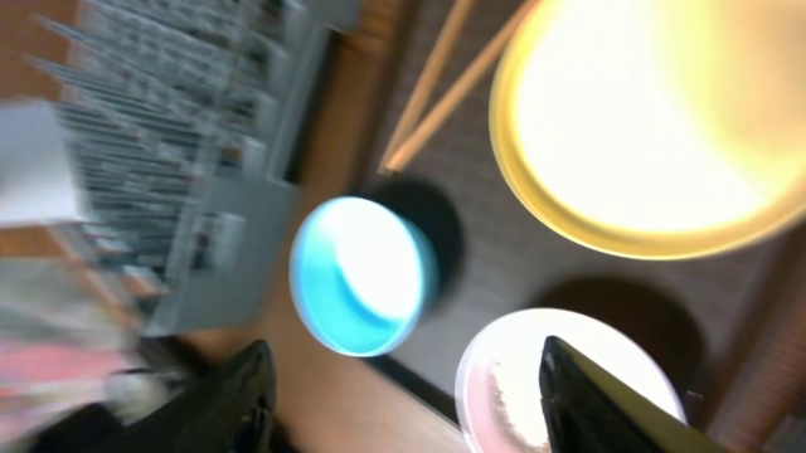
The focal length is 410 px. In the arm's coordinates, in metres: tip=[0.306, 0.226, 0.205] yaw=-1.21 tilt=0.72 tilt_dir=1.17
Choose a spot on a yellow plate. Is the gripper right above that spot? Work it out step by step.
Yellow plate: at (647, 102)
Where the gripper would land: (572, 289)
Error right in the image ≈ 0.047 m
Error up in the image ≈ 0.119 m
Image right, in the arm's axes = (cos(yaw), sin(yaw)) = (cos(-1.21), sin(-1.21)) = (0.353, -0.936)
Image up, in the arm's axes = (-sin(yaw), cos(yaw)) = (0.936, 0.353)
Move = error right × image right + error up × image up = 0.047 × (0.353, -0.936) + 0.119 × (0.936, 0.353) = (0.128, -0.002) m
New position = tip + move = (0.306, 0.226) + (0.128, -0.002) = (0.434, 0.224) m
Length of the move = √(0.128² + (-0.002)²) = 0.128 m
Lined up (within 0.02 m)? 0.128 ≥ 0.02, so no
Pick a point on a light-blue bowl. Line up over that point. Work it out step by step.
Light-blue bowl: at (362, 272)
Where the gripper would land: (572, 289)
Error right in the image ≈ -0.172 m
Error up in the image ≈ 0.005 m
Image right, in the arm's axes = (cos(yaw), sin(yaw)) = (cos(-1.21), sin(-1.21)) = (0.353, -0.936)
Image up, in the arm's axes = (-sin(yaw), cos(yaw)) = (0.936, 0.353)
Move = error right × image right + error up × image up = -0.172 × (0.353, -0.936) + 0.005 × (0.936, 0.353) = (-0.056, 0.163) m
New position = tip + move = (0.306, 0.226) + (-0.056, 0.163) = (0.250, 0.389) m
Length of the move = √((-0.056)² + 0.163²) = 0.172 m
Lined up already (within 0.02 m)? 0.172 ≥ 0.02, so no
